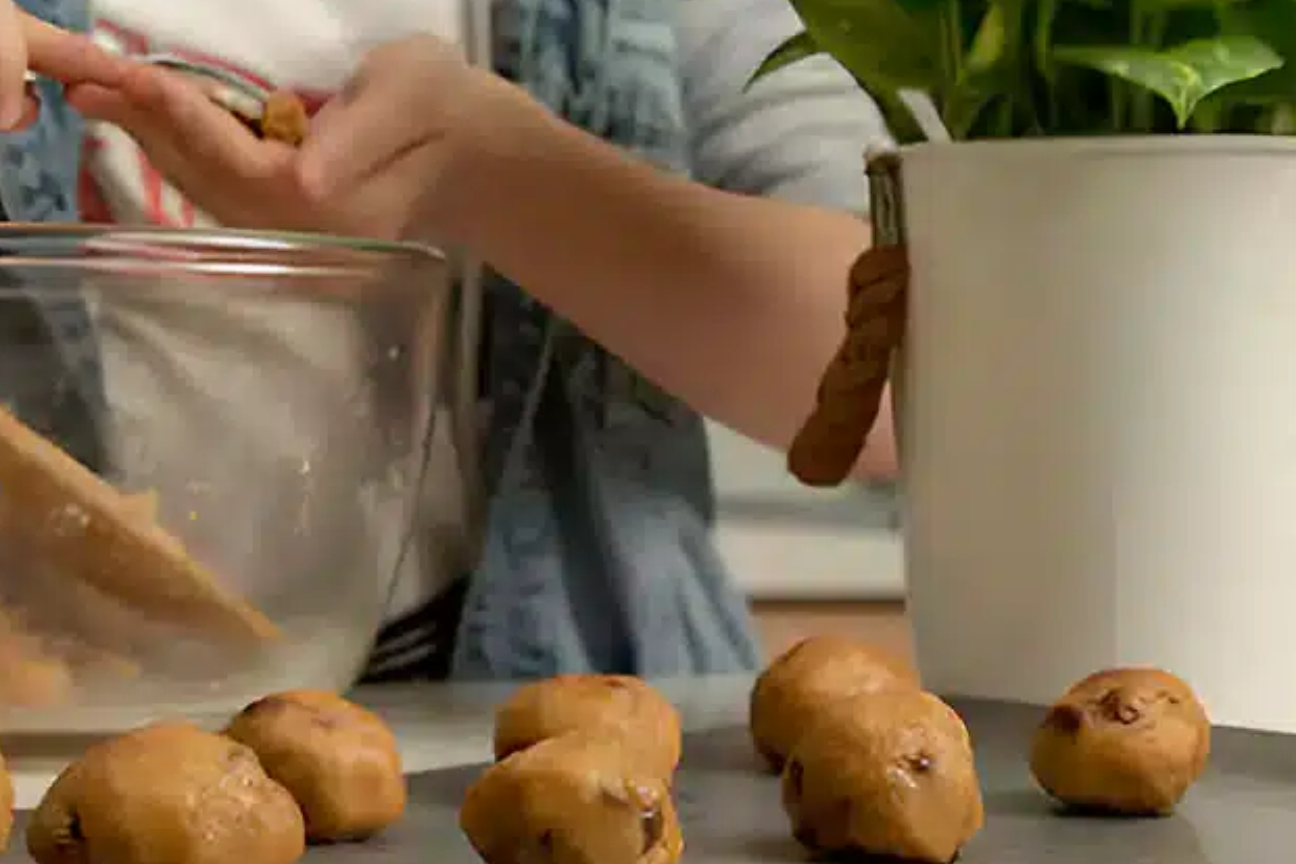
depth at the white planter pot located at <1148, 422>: 42.0 inches
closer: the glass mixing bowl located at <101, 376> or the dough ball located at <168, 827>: the dough ball
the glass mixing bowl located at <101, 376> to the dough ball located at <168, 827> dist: 9.6 inches
